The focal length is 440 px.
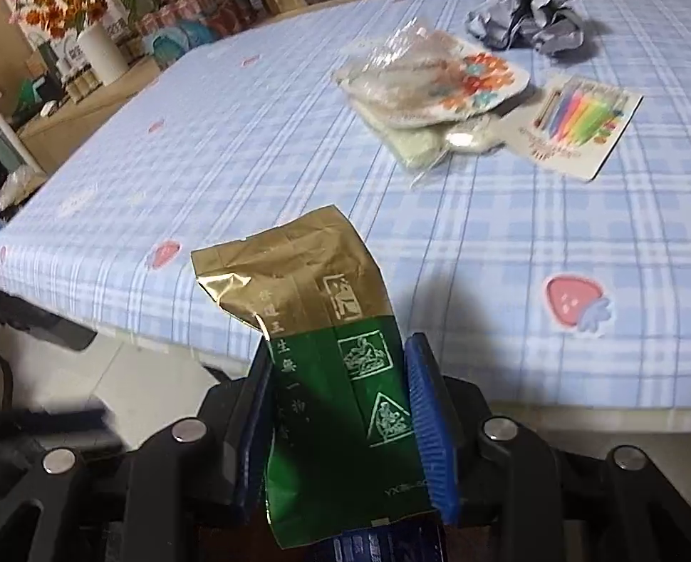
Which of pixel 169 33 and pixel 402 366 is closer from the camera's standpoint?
pixel 402 366

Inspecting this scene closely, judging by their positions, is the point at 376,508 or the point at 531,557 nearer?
the point at 531,557

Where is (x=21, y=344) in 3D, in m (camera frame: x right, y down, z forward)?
(-1.104, 0.244, 1.193)

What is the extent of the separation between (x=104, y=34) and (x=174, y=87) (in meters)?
0.743

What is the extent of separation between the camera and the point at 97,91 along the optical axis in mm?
1118

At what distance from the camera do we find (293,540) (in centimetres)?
10.8

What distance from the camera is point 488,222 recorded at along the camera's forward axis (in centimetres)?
21.0

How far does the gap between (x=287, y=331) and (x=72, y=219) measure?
40.8 cm

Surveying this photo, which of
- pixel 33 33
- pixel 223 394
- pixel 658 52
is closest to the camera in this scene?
pixel 223 394

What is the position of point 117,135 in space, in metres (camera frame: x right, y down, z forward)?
(-0.327, -0.201, 0.542)

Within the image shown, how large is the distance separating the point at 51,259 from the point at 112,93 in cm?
86.0

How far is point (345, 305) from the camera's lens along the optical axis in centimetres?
11.9

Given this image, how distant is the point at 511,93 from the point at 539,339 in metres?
0.163

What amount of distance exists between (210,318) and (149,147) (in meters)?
0.299

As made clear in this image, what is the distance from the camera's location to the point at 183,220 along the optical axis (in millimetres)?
311

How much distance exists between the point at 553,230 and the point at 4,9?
2328mm

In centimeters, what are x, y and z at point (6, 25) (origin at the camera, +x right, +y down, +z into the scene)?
(-157.8, -112.5, 129.9)

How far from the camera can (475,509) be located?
6.6cm

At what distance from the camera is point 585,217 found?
0.191 meters

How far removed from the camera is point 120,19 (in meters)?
1.108

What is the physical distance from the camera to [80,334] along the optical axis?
1032 mm

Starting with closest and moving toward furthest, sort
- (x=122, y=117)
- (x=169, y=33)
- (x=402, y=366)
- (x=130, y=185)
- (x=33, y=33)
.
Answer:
1. (x=402, y=366)
2. (x=130, y=185)
3. (x=122, y=117)
4. (x=169, y=33)
5. (x=33, y=33)

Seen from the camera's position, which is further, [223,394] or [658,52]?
[658,52]
